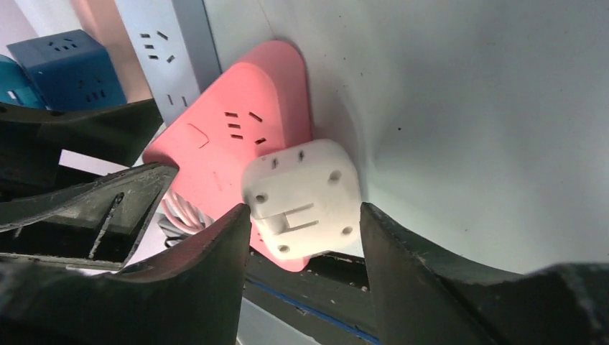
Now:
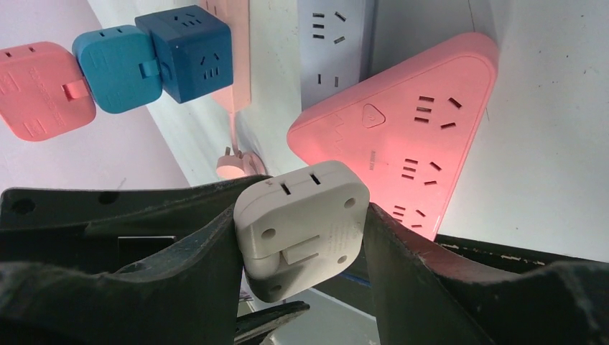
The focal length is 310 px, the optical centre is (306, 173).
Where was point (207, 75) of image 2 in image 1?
[91, 97]
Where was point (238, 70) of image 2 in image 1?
[132, 91]
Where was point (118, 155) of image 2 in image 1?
hidden
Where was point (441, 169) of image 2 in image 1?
hidden
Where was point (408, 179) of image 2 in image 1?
hidden
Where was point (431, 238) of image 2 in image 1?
[298, 258]
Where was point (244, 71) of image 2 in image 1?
[142, 90]
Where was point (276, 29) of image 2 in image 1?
hidden
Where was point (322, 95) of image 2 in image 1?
[177, 114]
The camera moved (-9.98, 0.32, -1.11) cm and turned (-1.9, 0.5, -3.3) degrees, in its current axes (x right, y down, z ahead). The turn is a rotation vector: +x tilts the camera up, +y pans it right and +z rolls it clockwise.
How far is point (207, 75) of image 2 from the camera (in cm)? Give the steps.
Same point in image 1: (91, 97)
Lens distortion: small
Without the rotation = (91, 97) rotated by (1.9, -0.5, 3.3) degrees = (90, 73)
Shift in x = 90 - 207 = -117 px
Pixels from centre = 90 - 306 = -216 px
Depth = (focal length * move right - pixels from centre * move ahead) / shift = (310 * (-9.98) - (-216) * (-1.11)) / (-117) = (-3093.8 - 239.76) / (-117) = -3333.56 / (-117) = 28.5 cm
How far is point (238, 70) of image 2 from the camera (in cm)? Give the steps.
Same point in image 1: (132, 91)
Lens distortion: small
Without the rotation = (132, 91) rotated by (1.9, -0.5, 3.3) degrees = (132, 69)
Shift in x = 132 - 238 = -106 px
Pixels from centre = 132 - 306 = -174 px
Depth = (focal length * move right - pixels from centre * move ahead) / shift = (310 * (-9.98) - (-174) * (-1.11)) / (-106) = (-3093.8 - 193.14) / (-106) = -3286.94 / (-106) = 31.0 cm
